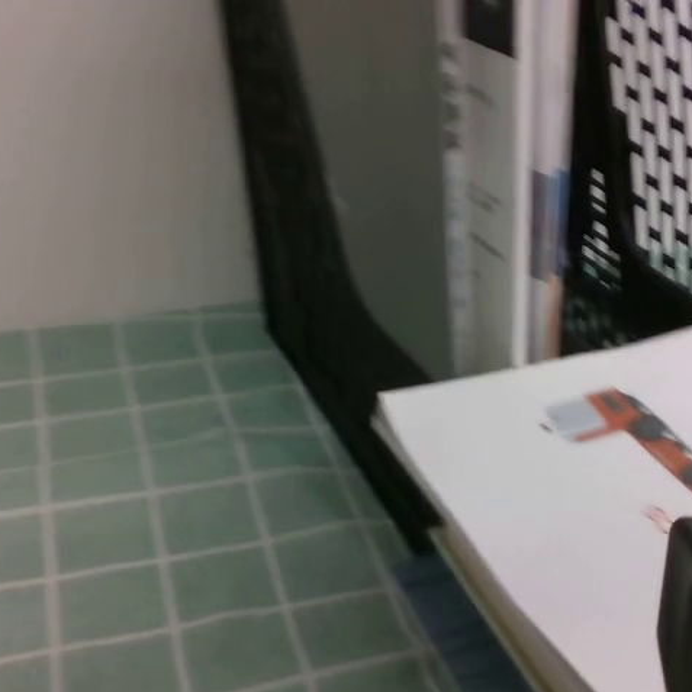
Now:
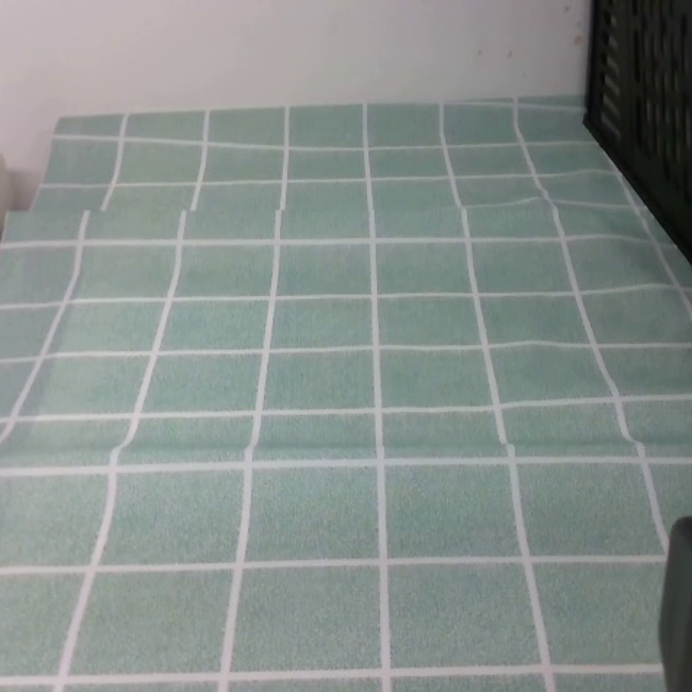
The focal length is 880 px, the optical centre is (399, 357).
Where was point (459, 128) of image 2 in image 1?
[138, 346]
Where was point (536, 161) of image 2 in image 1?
[219, 378]
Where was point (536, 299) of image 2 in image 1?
[225, 556]
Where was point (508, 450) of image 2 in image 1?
out of view
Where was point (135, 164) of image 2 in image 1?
out of view
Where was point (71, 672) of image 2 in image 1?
out of view
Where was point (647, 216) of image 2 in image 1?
[329, 437]
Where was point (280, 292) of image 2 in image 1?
out of view
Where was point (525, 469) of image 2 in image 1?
out of view
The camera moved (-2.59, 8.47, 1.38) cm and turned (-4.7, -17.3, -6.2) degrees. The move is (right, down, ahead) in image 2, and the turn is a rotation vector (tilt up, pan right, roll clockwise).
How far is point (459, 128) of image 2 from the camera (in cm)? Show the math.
In image 1: (138, 346)
Lens distortion: small
With the camera's turn undone = (138, 346) rotated by (4.7, 17.3, 6.2) degrees = (416, 262)
Shift in y = 262 - 128 = 134 px
Pixels from centre = 262 - 357 = -95 px
Depth = (focal length · move down - pixels from centre · move ahead) / shift = (880 · 8.47 - (-95) · 1.38) / 134 = (7453.6 - (-131.1)) / 134 = 7584.7 / 134 = 56.6 cm
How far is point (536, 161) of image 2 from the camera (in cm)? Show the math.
In image 1: (219, 378)
Lens distortion: small
With the camera's turn undone = (219, 378) rotated by (4.7, 17.3, 6.2) degrees = (490, 301)
Shift in y = 301 - 161 = 140 px
Pixels from centre = 301 - 357 = -56 px
Depth = (focal length · move down - pixels from centre · move ahead) / shift = (880 · 8.47 - (-56) · 1.38) / 140 = (7453.6 - (-77.28)) / 140 = 7530.88 / 140 = 53.8 cm
